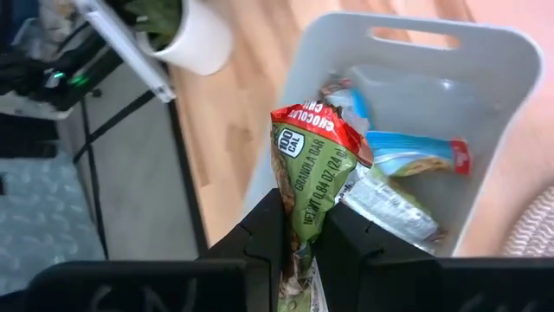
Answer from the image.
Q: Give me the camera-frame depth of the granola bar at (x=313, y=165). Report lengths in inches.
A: 3.3 in.
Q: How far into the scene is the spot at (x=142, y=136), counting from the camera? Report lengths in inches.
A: 67.8 in.
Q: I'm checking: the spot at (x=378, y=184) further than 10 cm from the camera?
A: Yes.
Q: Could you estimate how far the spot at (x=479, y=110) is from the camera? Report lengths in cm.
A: 20.6 cm.
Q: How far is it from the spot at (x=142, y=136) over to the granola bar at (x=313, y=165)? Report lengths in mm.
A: 1839 mm.
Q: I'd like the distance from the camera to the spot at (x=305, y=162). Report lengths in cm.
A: 8.6 cm.
